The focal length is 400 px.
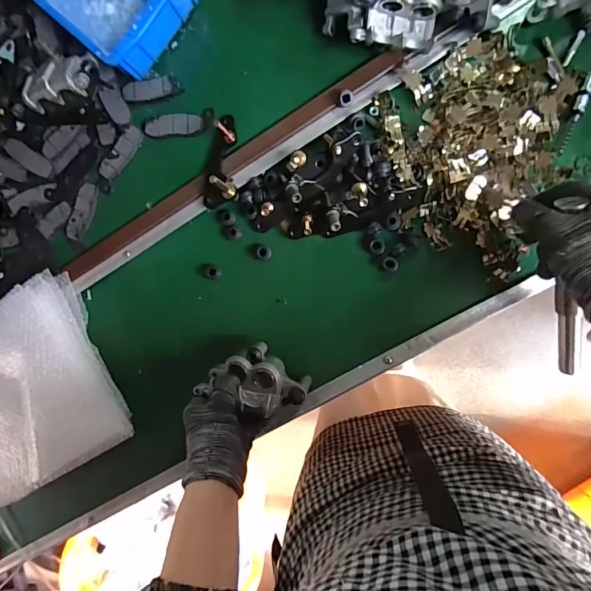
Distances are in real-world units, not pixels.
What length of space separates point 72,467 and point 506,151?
2.035 feet

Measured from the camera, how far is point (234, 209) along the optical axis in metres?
0.476

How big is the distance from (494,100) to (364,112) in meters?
0.135

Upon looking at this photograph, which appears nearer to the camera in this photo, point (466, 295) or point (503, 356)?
point (466, 295)

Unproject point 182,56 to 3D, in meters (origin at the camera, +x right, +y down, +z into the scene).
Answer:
(-0.139, -0.295, 0.497)

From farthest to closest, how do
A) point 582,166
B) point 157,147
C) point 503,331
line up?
point 503,331
point 157,147
point 582,166

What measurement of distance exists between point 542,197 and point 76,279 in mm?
526

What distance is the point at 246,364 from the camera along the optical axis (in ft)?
1.448

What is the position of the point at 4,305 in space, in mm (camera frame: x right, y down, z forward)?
(-332, 11, 460)

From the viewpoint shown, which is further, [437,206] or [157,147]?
[157,147]

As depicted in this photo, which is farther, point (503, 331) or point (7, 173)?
point (503, 331)

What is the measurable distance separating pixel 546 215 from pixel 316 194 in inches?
9.06

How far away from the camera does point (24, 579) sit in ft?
4.704

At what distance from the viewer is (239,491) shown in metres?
0.367

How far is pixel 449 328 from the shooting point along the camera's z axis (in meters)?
0.444

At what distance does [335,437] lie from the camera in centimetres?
67.1

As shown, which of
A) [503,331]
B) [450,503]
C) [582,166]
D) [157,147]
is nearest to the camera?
[450,503]

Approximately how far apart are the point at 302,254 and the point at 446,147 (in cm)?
19.6

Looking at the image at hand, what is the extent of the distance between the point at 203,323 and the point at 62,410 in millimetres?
186

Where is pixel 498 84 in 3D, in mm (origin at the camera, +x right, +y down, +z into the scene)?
(213, -222, 423)

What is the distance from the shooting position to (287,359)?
0.472 meters

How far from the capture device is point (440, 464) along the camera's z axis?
488mm

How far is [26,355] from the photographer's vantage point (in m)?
0.451
